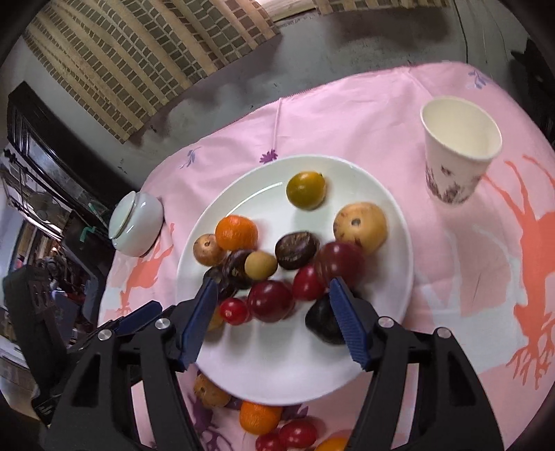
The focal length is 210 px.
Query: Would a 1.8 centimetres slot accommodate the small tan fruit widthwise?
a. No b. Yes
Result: a
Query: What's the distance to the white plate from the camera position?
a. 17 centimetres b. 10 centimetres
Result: a
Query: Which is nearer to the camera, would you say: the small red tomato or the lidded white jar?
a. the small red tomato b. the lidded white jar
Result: a
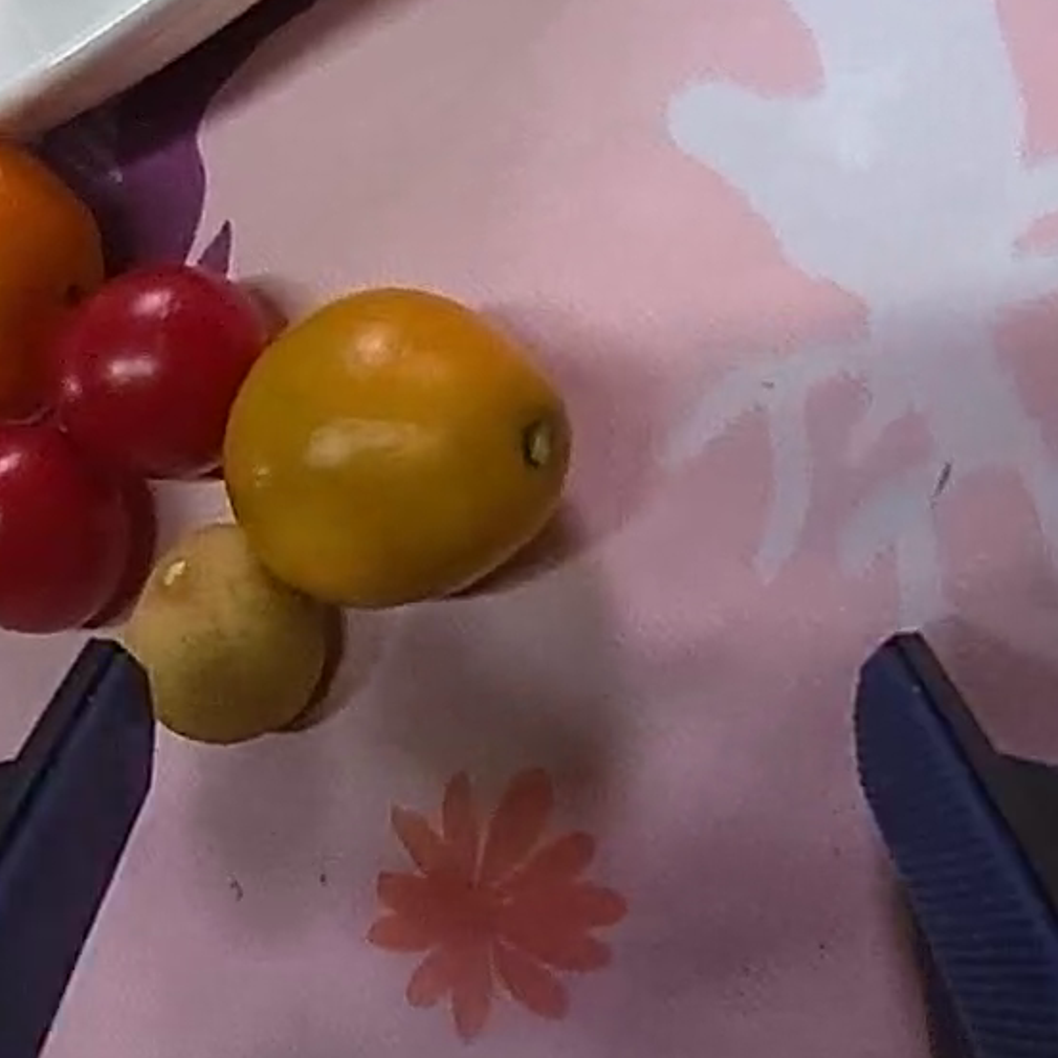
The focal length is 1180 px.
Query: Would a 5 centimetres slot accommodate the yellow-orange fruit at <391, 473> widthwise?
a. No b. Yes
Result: b
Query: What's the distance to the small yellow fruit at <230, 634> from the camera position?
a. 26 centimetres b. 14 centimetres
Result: b
